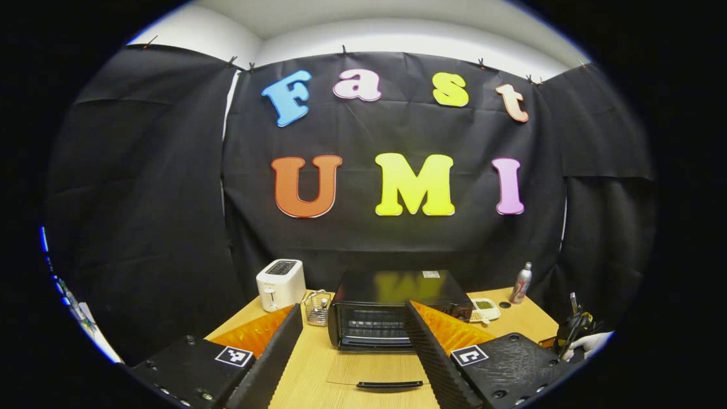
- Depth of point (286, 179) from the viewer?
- Approximately 0.812 meters.
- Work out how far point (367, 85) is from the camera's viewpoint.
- Approximately 0.798 meters.
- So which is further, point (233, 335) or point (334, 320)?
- Point (334, 320).
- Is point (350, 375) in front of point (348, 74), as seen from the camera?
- Yep.
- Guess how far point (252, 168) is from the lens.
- Approximately 0.785 meters.
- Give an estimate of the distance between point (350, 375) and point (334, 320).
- Approximately 0.165 meters.
